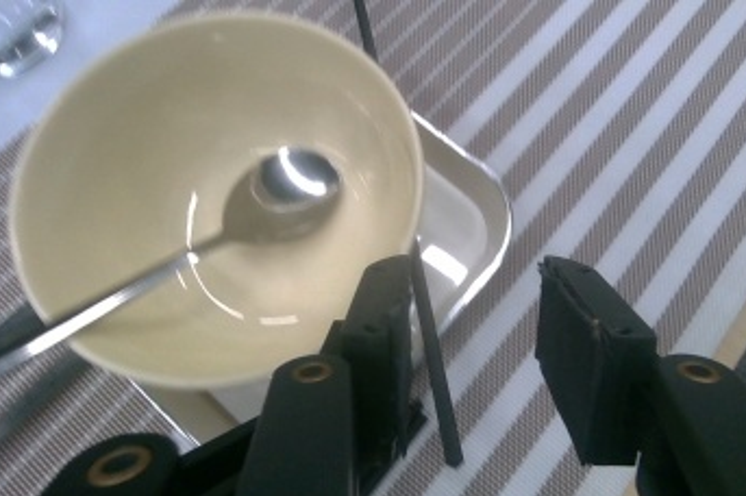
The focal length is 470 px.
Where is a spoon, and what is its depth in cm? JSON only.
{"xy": [283, 196], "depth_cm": 18.1}
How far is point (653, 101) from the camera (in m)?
0.228
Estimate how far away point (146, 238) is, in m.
0.173
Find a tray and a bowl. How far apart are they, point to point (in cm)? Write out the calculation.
Tray: at (466, 222), depth ≈ 20.7 cm
Bowl: at (231, 85), depth ≈ 17.2 cm
Difference across the image ≈ 10.0 cm
Depth difference = 20.7 - 17.2 = 3.5 cm
Total distance = √(difference across the image² + depth difference²) = √(10.0² + 3.5²) = 10.6 cm
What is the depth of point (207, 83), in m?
0.169
